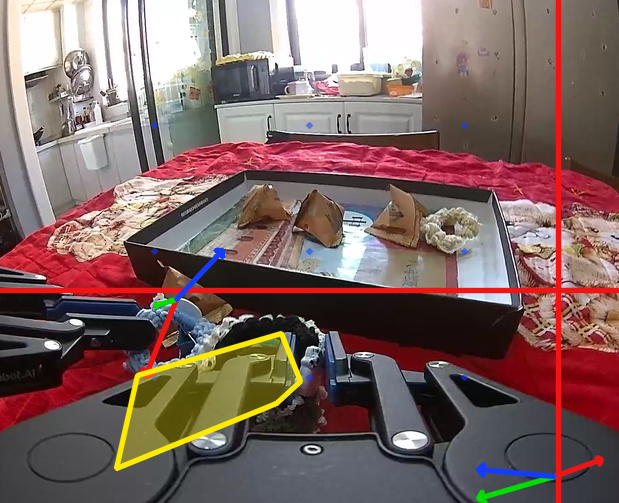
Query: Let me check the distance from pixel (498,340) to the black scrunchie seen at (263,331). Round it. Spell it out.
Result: Fourteen centimetres.
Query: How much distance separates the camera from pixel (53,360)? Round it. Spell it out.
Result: Eleven centimetres.
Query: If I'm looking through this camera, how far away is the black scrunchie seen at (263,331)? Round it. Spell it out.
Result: Fifteen centimetres.
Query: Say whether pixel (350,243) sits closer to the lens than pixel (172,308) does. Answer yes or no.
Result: No.
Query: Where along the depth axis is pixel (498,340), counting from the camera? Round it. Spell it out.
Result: Eighteen centimetres.
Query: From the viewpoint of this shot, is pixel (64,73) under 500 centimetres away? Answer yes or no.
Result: Yes.
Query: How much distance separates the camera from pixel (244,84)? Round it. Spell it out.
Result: One hundred ninety-nine centimetres.
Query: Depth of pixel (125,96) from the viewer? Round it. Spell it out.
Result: Two hundred ninety-five centimetres.
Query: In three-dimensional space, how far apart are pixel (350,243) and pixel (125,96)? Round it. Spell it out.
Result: Three hundred sixty-seven centimetres.
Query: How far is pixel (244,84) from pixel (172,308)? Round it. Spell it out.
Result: Two hundred fourteen centimetres.
